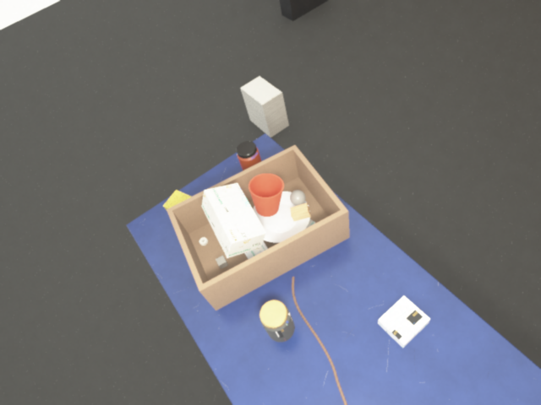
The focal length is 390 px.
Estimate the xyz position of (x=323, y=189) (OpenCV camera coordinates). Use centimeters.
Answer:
(13.0, -3.2, 94.8)

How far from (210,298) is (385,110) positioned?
181.9 cm

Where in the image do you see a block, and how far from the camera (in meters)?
(300, 212), 1.006 meters

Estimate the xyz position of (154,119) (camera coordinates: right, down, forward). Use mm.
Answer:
(-806, -578, 2679)

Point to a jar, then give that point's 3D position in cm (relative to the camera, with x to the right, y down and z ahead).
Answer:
(277,321), at (1.5, 24.3, 78.9)

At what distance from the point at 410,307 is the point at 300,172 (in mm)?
454

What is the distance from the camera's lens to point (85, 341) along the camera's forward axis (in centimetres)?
180.8

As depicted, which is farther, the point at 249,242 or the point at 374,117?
the point at 374,117

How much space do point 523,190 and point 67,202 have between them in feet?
8.21

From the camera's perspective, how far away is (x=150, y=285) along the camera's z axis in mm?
1916

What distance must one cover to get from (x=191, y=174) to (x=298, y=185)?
1.32 meters

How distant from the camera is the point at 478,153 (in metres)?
2.00

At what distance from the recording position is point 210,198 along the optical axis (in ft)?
2.99

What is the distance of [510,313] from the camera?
153.2 centimetres

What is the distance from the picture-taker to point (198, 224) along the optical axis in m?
1.07

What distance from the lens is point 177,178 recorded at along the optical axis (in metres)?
2.31

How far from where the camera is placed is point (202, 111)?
103.47 inches

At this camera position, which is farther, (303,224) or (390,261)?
(303,224)
